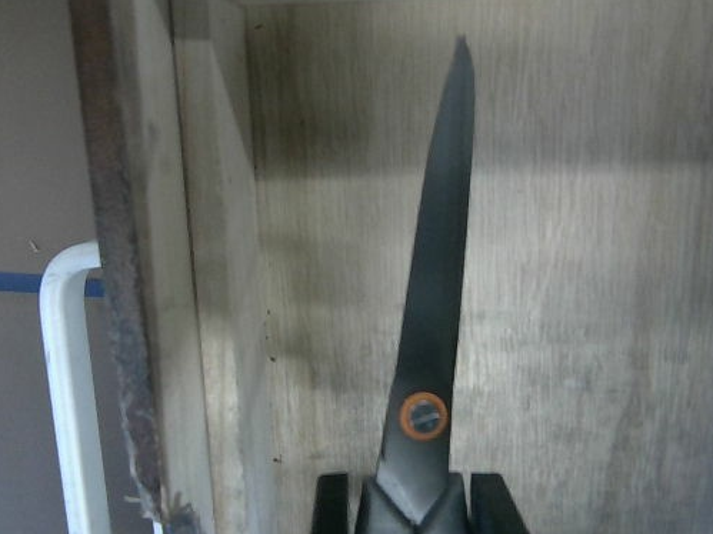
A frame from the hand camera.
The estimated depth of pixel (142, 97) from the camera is 15.2 centimeters.
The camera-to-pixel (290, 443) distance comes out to 23.2 centimeters.
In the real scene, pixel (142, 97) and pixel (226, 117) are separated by 3.4 centimeters, point to point.
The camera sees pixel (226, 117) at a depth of 18.3 centimeters.
